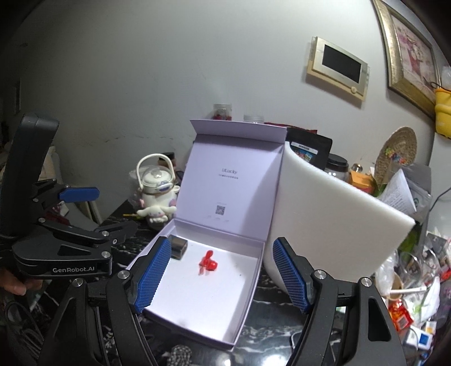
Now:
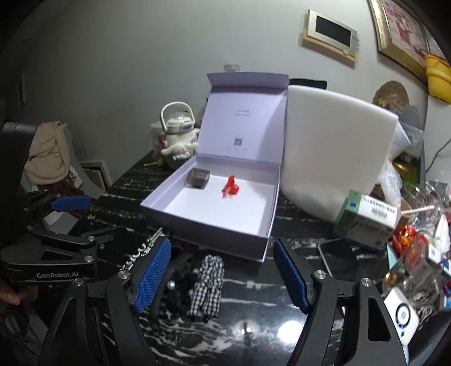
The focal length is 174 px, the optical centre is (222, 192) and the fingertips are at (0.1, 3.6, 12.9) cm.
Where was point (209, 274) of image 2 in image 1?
[177, 364]
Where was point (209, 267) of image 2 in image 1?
[177, 359]
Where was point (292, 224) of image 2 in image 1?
[269, 310]
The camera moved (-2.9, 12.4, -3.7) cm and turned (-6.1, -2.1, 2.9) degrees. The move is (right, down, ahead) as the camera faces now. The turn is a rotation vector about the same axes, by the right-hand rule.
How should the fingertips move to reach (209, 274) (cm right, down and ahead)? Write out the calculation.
Match in image 1: (177, 364)
Lens distortion: too large to triangulate
Depth by eye ≈ 20.9 cm
Right of the camera ≈ -1.7 cm
Down from the camera ≈ 10.8 cm
From the fingertips = (right, down, depth) − fingertips = (-1.7, 10.8, 20.9) − (0.1, 3.6, 12.9) = (-1.8, 7.2, 8.0) cm
Between the fingers? no
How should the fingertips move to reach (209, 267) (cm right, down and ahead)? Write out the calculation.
Match in image 1: (177, 359)
Lens distortion: too large to triangulate
Depth by eye ≈ 21.8 cm
Right of the camera ≈ -1.8 cm
Down from the camera ≈ 10.2 cm
From the fingertips = (right, down, depth) − fingertips = (-1.8, 10.2, 21.8) − (0.1, 3.6, 12.9) = (-1.9, 6.6, 8.9) cm
Between the fingers? no
